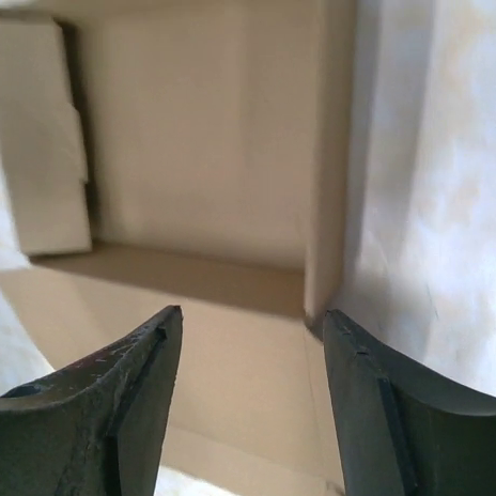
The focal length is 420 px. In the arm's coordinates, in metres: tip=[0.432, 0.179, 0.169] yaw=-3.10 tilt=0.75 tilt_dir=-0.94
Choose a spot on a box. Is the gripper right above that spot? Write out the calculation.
Box: pixel (217, 102)
Going straight down, the gripper lands at: (353, 237)
Offset right in the image: about -0.099 m
Offset up in the image: about 0.087 m
Image right, in the arm's axes = (cos(yaw), sin(yaw)) = (cos(-3.10), sin(-3.10)) = (-0.999, -0.042)
Image up, in the arm's axes = (-sin(yaw), cos(yaw)) = (0.042, -0.999)
Move = offset right * image right + offset up * image up = -0.099 * (-0.999, -0.042) + 0.087 * (0.042, -0.999) = (0.103, -0.083) m
Goal = tip + move = (0.432, 0.179) + (0.103, -0.083) = (0.535, 0.096) m
Distance to move = sqrt(0.103^2 + (-0.083)^2) = 0.132 m
Lined up (within 0.02 m)? 0.132 >= 0.02, so no
